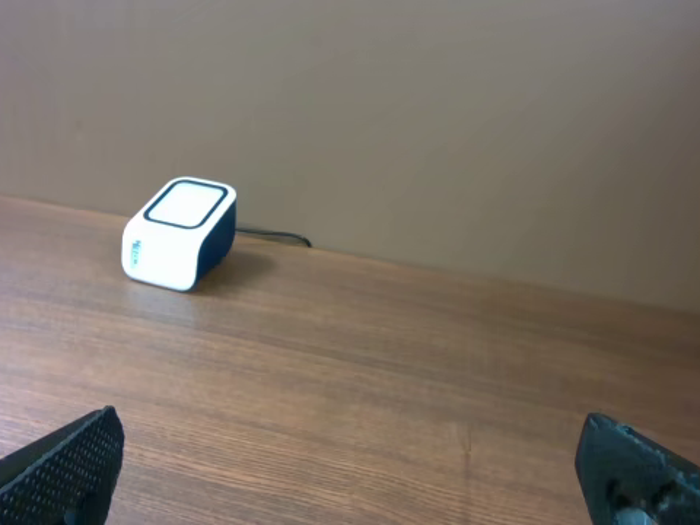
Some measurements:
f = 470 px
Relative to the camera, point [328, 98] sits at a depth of 56.1 centimetres.
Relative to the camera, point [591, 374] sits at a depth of 44.9 centimetres.
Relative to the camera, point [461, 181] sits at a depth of 57.9 centimetres.
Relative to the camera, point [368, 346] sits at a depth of 44.8 centimetres.
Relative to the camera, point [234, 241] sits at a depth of 62.9 centimetres.
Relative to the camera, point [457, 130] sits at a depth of 55.4 centimetres.
